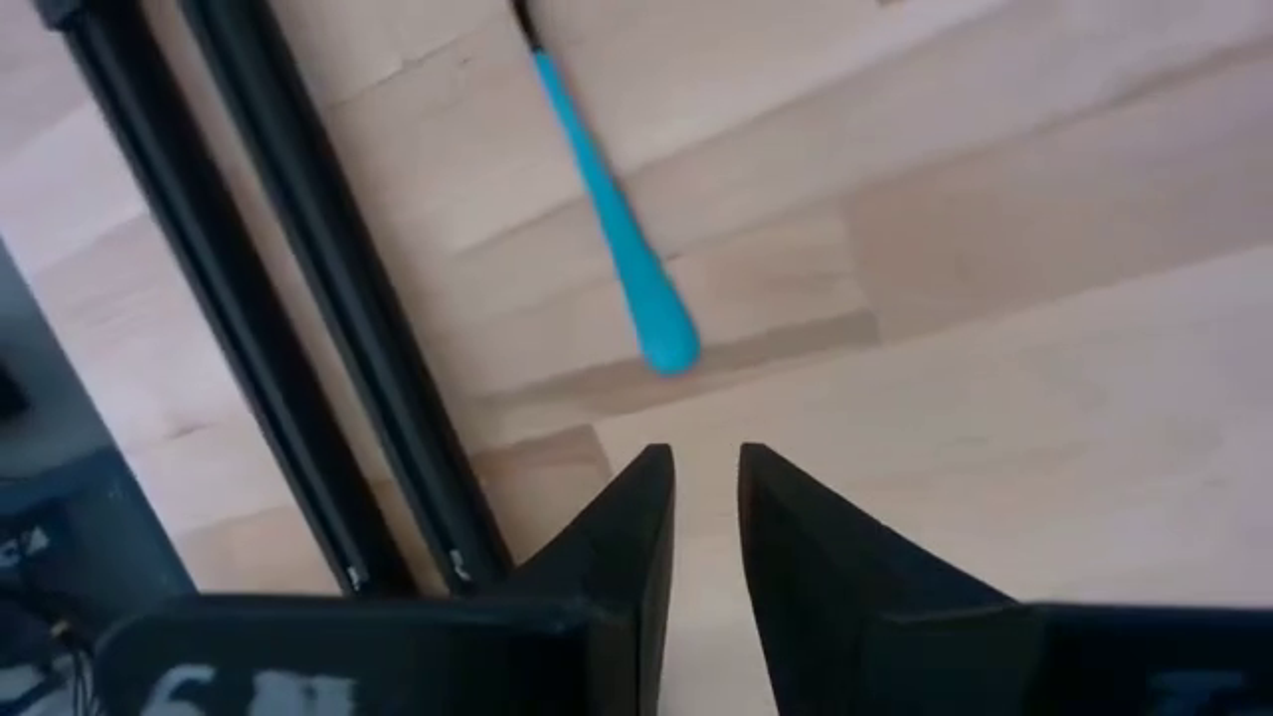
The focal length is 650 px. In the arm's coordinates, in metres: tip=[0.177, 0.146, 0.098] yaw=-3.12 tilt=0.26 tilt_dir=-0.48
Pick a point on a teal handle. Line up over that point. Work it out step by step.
Teal handle: pixel (661, 317)
Going straight down, the gripper lands at: (750, 349)
Error right in the image ≈ -0.030 m
Error up in the image ≈ 0.011 m
Image right, in the arm's axes = (cos(yaw), sin(yaw)) = (cos(-3.12), sin(-3.12)) = (-1.000, -0.022)
Image up, in the arm's axes = (-sin(yaw), cos(yaw)) = (0.022, -1.000)
Move = error right × image right + error up × image up = -0.030 × (-1.000, -0.022) + 0.011 × (0.022, -1.000) = (0.030, -0.010) m
New position = tip + move = (0.177, 0.146) + (0.030, -0.010) = (0.207, 0.136) m
Length of the move = √(0.030² + (-0.010)²) = 0.032 m
Lined up already (within 0.02 m)? 0.032 ≥ 0.02, so no
